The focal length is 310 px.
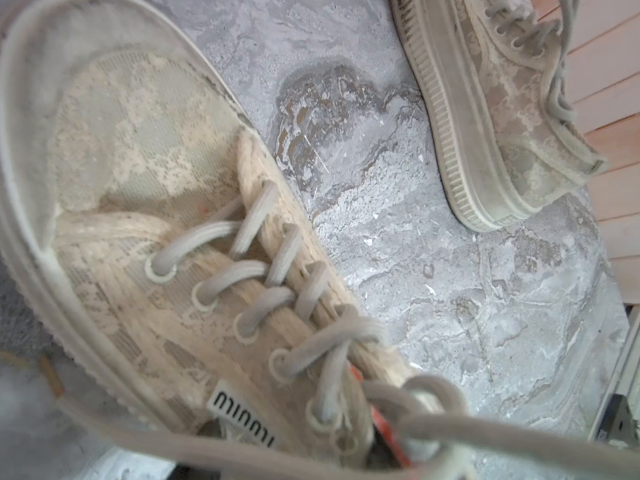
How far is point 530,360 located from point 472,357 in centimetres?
9.7

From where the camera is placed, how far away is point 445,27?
0.787 ft

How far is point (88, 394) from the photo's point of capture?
0.350ft

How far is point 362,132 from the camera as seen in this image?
0.736 ft

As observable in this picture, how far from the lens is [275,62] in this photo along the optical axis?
0.188 metres

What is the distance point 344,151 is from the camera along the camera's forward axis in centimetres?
21.0

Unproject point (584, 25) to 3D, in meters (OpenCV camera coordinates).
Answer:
(0.378, -0.289, 0.513)

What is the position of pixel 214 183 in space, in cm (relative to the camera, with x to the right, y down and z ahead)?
(-4.1, -2.0, 11.9)

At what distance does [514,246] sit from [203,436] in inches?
13.33

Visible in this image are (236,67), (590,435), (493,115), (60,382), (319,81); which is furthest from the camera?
(590,435)

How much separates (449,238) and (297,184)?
14.6cm

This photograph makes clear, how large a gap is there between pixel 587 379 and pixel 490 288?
8.33 inches

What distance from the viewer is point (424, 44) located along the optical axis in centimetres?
25.2

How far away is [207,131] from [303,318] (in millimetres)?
75

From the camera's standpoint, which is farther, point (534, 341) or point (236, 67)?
point (534, 341)

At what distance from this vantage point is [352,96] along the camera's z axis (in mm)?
224

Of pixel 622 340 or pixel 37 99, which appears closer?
pixel 37 99

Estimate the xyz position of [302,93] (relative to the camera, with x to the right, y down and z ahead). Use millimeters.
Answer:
(-12, -84, 197)

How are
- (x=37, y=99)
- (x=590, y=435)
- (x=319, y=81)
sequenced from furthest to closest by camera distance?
(x=590, y=435) → (x=319, y=81) → (x=37, y=99)

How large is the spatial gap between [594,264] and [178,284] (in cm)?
55.0

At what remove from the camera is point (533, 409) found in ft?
0.990

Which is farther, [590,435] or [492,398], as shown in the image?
[590,435]

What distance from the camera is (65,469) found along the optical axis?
3.90 inches
